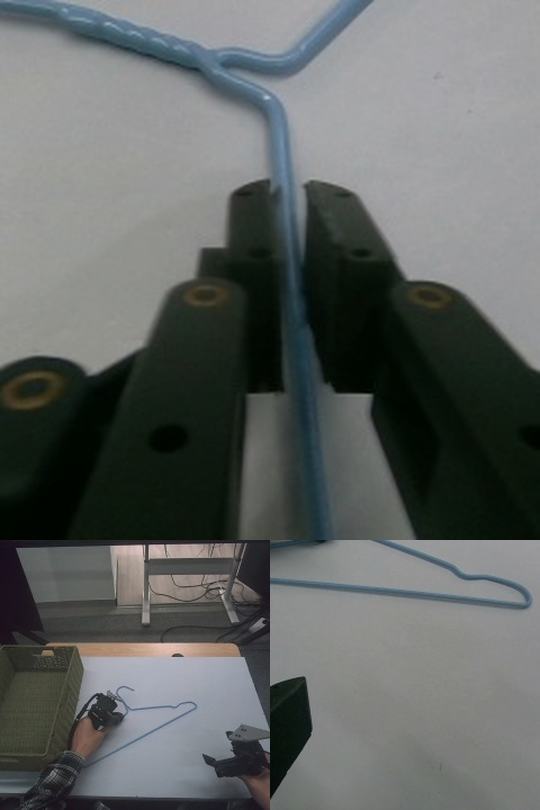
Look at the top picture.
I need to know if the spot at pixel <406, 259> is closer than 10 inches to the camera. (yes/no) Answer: Yes.
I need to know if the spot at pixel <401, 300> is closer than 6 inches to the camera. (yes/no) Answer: Yes.
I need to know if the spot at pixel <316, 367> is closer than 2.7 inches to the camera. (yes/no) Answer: No.
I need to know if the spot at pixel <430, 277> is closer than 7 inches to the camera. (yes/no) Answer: Yes.
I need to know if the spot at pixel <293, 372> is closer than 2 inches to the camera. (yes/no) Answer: No.
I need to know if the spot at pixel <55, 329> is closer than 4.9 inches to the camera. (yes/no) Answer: Yes.
